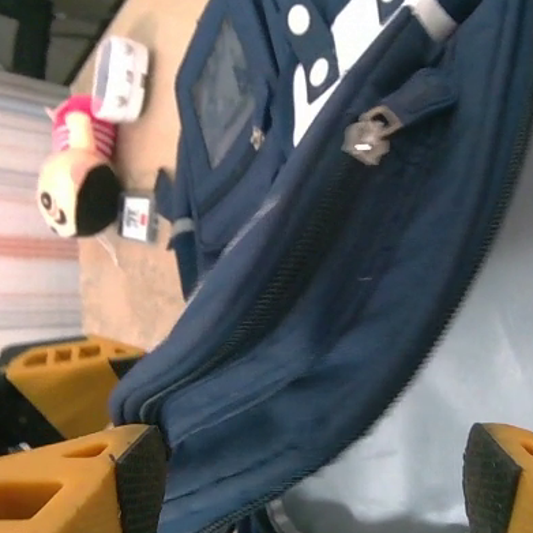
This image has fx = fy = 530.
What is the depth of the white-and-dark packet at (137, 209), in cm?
60.4
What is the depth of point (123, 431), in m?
0.09
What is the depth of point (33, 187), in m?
0.77
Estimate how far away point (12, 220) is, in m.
0.75
